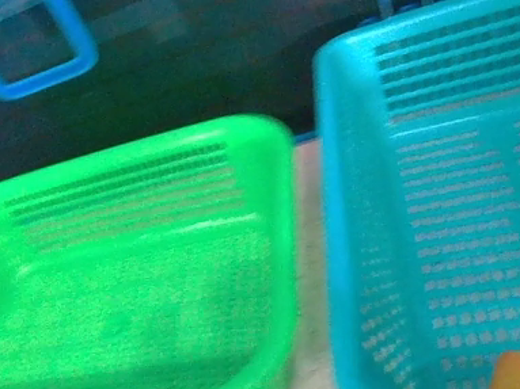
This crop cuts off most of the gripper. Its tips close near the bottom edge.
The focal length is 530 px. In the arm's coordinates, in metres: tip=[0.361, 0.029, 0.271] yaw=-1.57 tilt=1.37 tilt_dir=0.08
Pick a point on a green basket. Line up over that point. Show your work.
Green basket: pixel (107, 293)
Spot straight below the gripper: below the picture
Gap right in the picture: about -0.211 m
Gap up in the picture: about 0.274 m
Picture right, in the arm's axes = (cos(yaw), sin(yaw)) = (cos(-1.57), sin(-1.57)) = (0.001, -1.000)
Picture up, in the arm's axes = (-sin(yaw), cos(yaw)) = (1.000, 0.001)
Move = gap right * picture right + gap up * picture up = -0.211 * (0.001, -1.000) + 0.274 * (1.000, 0.001) = (0.274, 0.211) m
New position = tip + move = (0.361, 0.029) + (0.274, 0.211) = (0.635, 0.240) m
Length of the move = sqrt(0.274^2 + 0.211^2) = 0.346 m
Lined up to begin with (within 0.02 m)? 0.346 >= 0.02, so no
